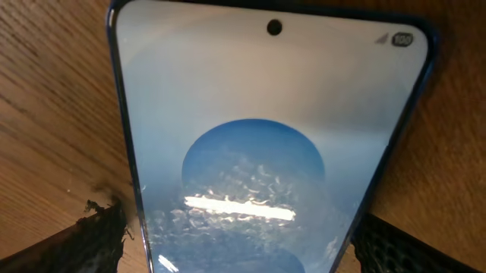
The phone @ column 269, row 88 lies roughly 6 centimeters from the fingertips.
